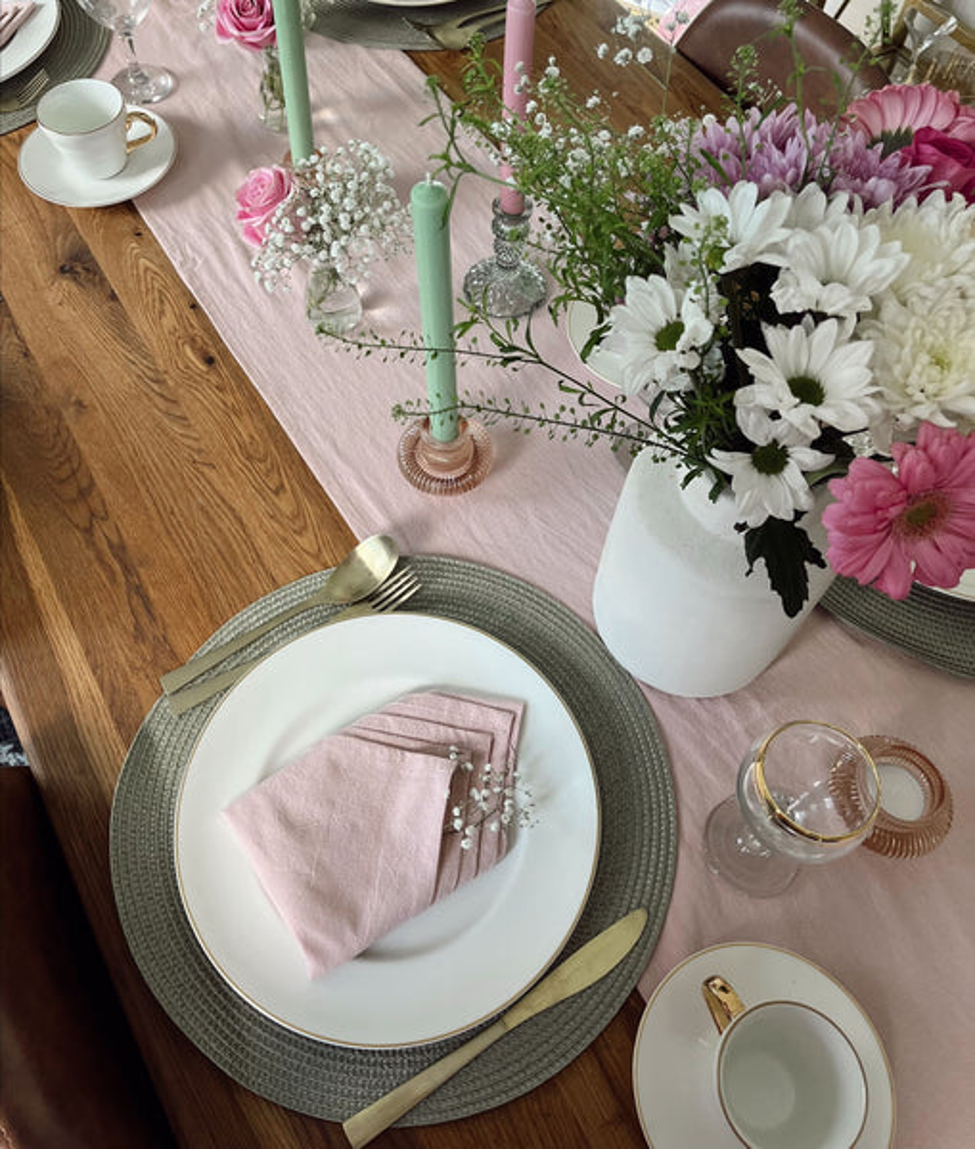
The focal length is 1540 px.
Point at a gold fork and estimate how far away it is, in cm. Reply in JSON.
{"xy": [236, 673], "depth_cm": 108.1}
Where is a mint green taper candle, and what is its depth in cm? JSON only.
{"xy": [435, 303], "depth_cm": 104.0}
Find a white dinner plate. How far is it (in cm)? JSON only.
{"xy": [451, 931], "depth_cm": 97.4}
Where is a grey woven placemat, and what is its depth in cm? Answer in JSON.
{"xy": [608, 902], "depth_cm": 100.6}
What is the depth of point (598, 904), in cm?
100.5
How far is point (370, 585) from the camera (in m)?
1.115
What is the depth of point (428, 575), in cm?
113.2
